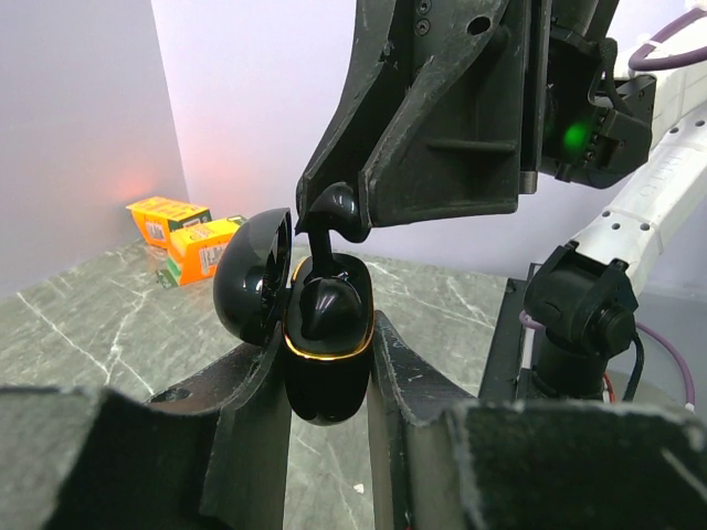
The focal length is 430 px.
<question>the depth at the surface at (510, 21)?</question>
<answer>Estimated at 150 mm.</answer>
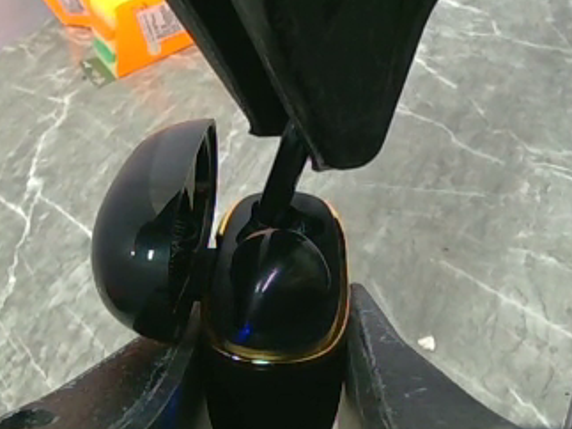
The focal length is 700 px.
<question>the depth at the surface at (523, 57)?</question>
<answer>Estimated at 529 mm.</answer>
